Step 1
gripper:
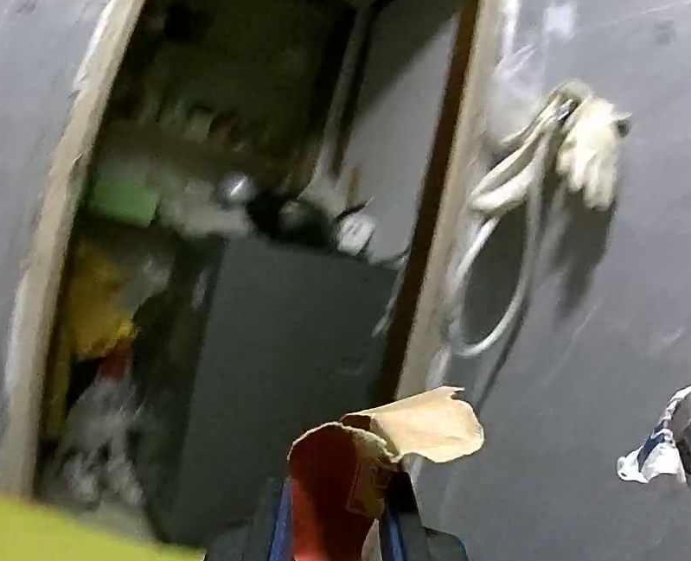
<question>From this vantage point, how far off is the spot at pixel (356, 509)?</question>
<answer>about 0.3 feet</answer>
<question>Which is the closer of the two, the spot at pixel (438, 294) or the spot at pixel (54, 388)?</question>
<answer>the spot at pixel (438, 294)</answer>
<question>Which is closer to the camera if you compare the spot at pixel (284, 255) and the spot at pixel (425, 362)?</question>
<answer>the spot at pixel (425, 362)</answer>
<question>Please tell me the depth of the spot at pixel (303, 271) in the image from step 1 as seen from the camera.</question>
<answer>about 4.2 feet</answer>
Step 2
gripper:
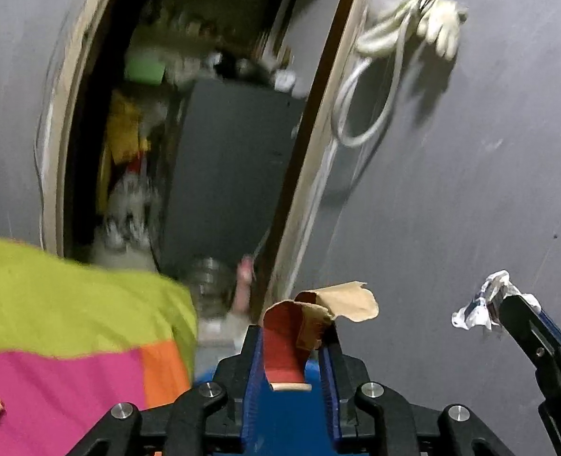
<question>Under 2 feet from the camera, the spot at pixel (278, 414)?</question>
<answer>yes</answer>
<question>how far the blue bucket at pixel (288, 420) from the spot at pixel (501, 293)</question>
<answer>about 1.2 feet</answer>
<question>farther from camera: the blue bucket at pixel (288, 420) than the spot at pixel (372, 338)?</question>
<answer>no</answer>
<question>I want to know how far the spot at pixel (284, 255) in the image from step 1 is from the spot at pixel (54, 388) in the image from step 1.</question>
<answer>about 3.0 feet</answer>
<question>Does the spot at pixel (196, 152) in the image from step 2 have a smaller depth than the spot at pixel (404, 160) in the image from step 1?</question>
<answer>yes</answer>
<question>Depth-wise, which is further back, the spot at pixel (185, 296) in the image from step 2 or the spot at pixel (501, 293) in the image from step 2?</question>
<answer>the spot at pixel (185, 296) in the image from step 2</answer>
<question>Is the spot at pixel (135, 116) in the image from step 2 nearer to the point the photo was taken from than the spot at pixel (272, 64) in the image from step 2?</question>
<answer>yes</answer>
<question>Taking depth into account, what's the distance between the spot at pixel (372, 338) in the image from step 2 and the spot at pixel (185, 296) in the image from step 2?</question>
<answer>about 1.9 feet</answer>
